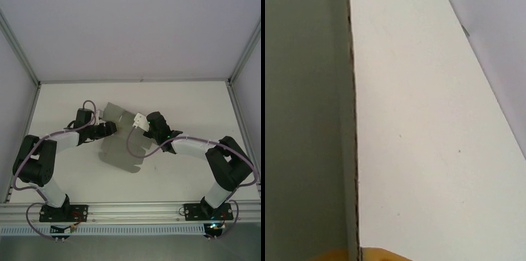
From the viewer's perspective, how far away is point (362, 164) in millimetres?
239

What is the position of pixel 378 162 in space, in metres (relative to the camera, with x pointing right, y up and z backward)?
(-0.013, -0.022, -0.251)

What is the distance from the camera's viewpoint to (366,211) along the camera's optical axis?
0.764 ft

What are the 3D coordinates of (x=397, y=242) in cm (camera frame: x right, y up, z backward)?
(0.1, -7.8, -24.8)

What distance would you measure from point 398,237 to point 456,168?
0.099m

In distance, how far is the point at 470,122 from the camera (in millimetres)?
360

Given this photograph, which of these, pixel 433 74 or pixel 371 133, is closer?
pixel 371 133

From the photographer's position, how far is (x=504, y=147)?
0.405 metres

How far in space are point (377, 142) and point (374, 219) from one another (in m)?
0.054

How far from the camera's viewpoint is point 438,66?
0.338 meters

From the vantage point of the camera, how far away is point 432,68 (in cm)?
33.1

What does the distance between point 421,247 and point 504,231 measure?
133mm

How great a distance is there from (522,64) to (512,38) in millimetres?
33

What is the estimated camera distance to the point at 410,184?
272 millimetres

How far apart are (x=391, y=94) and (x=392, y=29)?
2.32 inches

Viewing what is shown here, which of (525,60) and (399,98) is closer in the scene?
(399,98)

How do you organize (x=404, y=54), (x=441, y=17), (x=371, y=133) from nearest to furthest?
(x=371, y=133) → (x=404, y=54) → (x=441, y=17)

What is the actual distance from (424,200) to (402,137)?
5.3cm

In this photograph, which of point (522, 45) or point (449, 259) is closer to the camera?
point (449, 259)

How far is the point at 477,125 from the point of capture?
37.0 cm

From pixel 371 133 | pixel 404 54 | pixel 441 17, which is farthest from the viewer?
pixel 441 17

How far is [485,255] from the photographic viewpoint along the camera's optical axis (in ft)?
1.078

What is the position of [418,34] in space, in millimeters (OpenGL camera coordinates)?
(20, 87, -325)
